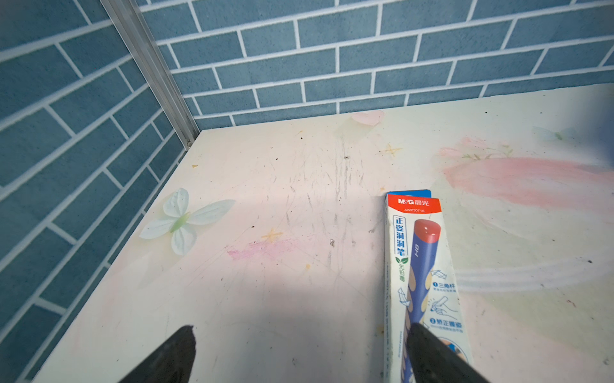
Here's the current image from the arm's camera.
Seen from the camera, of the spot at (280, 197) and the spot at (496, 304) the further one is the spot at (280, 197).
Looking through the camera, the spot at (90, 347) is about 19 centimeters away.
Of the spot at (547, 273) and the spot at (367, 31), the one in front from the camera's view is the spot at (547, 273).
